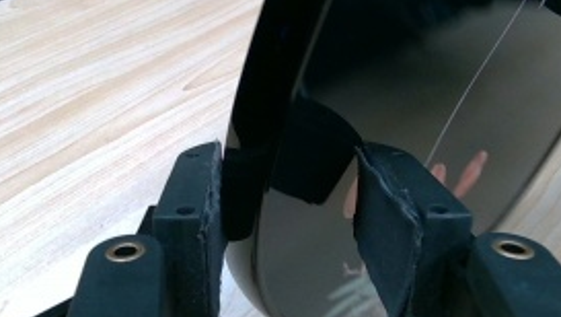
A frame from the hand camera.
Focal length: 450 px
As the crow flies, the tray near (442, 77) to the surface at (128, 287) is 105 mm.
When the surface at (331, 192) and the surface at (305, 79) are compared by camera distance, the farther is the surface at (331, 192).
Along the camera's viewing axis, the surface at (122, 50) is 322 mm out.
